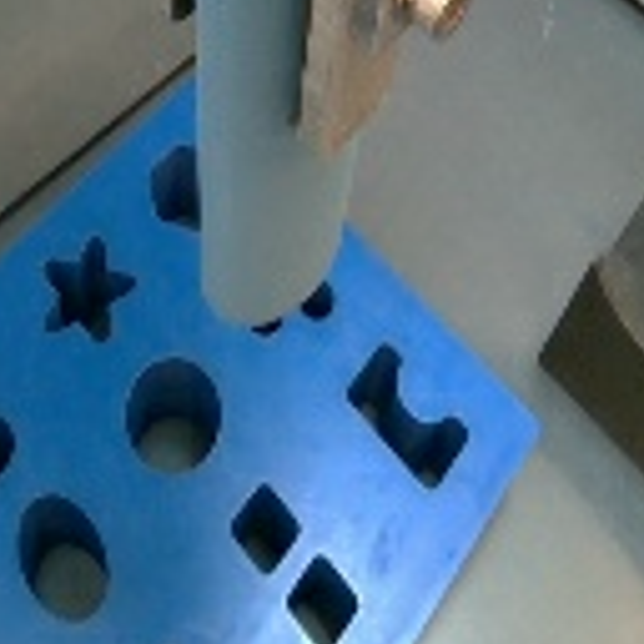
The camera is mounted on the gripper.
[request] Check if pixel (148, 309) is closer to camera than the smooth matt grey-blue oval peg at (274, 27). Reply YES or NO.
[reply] NO
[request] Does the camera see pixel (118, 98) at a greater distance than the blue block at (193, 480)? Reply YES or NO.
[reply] YES
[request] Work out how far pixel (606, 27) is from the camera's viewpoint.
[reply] 0.563 meters
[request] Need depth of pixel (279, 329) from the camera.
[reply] 0.412 meters
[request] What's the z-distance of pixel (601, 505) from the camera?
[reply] 0.426 meters
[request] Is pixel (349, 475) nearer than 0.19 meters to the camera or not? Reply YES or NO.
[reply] NO
